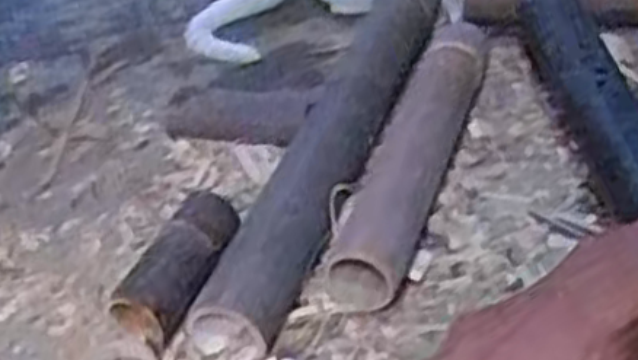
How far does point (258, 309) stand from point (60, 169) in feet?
0.951

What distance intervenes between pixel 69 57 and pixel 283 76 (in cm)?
23.4

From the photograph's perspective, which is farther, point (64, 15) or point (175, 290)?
point (64, 15)

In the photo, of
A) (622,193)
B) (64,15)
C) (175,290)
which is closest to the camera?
(175,290)

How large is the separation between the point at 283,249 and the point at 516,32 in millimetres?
401

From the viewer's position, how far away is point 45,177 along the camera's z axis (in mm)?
933

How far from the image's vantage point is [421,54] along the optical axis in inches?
40.34

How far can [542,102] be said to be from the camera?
3.302ft

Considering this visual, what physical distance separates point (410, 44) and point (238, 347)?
41.5 cm

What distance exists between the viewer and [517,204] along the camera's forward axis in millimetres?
883

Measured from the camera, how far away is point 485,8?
103.5 centimetres

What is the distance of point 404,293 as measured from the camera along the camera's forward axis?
0.804m

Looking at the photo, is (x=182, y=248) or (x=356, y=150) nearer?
(x=182, y=248)

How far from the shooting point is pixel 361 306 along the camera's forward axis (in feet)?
2.599

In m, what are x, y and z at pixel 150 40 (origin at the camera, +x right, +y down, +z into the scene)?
(-0.179, -0.149, 1.096)

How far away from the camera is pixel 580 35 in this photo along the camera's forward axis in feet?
3.411

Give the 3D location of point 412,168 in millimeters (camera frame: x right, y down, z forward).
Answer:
(80, -10, 876)

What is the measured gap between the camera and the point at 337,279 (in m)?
0.782

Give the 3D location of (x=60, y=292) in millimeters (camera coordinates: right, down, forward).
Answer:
(-207, 90, 822)

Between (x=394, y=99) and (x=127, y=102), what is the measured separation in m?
0.260

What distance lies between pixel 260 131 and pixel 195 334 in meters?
0.269

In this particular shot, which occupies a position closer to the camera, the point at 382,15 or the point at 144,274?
the point at 144,274

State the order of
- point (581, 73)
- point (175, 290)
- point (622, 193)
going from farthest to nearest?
point (581, 73), point (622, 193), point (175, 290)
